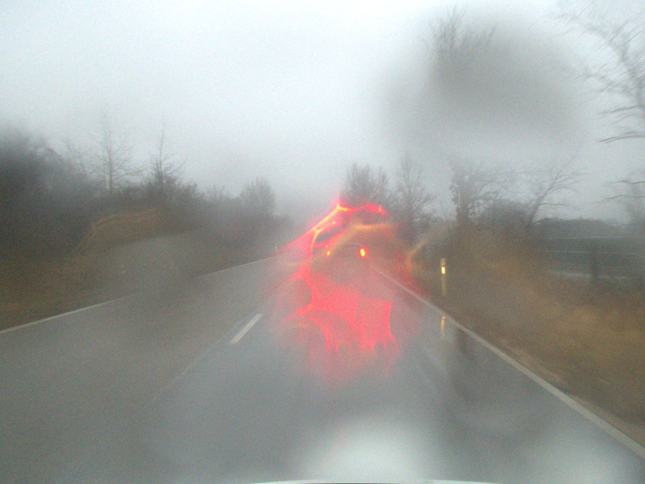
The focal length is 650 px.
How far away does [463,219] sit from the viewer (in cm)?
2840

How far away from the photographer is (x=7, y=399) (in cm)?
642

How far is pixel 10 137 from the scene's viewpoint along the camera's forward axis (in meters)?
22.0

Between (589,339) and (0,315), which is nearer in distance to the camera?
(589,339)

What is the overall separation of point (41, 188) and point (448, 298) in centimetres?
1537

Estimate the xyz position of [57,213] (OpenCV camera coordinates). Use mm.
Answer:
(-9484, -965, 23661)

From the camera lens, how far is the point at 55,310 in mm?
14531

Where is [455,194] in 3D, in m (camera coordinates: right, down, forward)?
(5.88, -2.01, 28.63)

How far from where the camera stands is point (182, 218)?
1755 inches

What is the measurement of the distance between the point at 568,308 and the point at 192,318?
9993 mm

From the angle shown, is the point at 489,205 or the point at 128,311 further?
the point at 489,205

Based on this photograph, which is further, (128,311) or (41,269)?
(41,269)

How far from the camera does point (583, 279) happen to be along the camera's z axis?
17.4 m

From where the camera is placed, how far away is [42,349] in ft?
30.5

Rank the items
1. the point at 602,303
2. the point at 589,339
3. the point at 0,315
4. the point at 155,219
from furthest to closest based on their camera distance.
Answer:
the point at 155,219
the point at 602,303
the point at 0,315
the point at 589,339

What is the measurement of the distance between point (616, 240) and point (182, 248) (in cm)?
3100

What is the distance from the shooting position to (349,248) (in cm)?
2132

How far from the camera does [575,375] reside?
25.3 ft

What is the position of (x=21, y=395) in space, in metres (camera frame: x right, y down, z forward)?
(-2.98, 1.45, 6.58)

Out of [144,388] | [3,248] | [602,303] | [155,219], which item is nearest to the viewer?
[144,388]

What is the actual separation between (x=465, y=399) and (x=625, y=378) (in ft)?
7.83

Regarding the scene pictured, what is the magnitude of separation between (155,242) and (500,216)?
19.3 metres

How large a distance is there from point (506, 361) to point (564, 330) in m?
2.55
